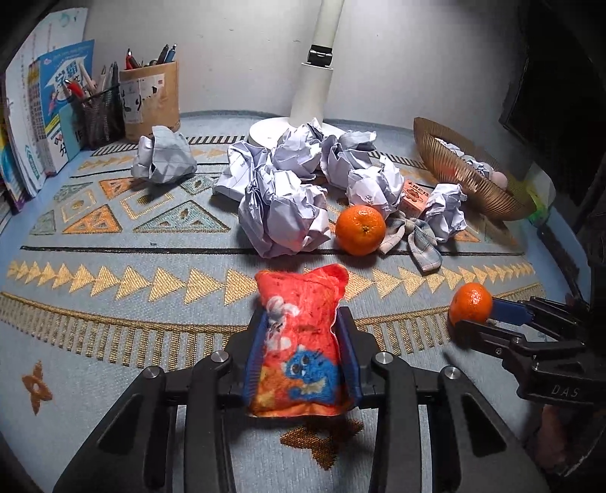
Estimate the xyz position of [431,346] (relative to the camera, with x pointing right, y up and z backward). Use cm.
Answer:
(9.4, -6.7, -14.0)

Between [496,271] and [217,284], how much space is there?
30.0cm

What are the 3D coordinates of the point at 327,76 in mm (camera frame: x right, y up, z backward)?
(36, 239, -248)

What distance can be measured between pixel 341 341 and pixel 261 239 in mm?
86

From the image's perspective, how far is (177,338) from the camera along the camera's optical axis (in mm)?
116

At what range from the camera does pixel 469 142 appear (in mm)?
368

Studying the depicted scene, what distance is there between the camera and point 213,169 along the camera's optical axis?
0.764 feet

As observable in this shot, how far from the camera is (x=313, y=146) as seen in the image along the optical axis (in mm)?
201

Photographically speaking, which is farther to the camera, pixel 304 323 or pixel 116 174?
pixel 116 174

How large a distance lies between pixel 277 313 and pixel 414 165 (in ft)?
1.18

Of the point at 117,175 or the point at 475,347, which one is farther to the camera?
the point at 117,175

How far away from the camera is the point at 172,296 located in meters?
0.13

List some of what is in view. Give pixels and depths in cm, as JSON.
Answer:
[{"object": "lone paper ball", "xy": [163, 159], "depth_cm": 17.8}, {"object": "crumpled paper balls", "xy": [284, 212], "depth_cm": 13.7}, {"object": "red snack pouch", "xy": [299, 341], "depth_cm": 9.7}, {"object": "small pink box", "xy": [415, 195], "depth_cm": 23.1}]

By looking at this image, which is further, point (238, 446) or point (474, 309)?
point (474, 309)

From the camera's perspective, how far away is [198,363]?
0.07 meters

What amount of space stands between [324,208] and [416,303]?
0.10 meters

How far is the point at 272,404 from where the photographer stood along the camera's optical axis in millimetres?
84

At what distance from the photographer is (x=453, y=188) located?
18.8 centimetres
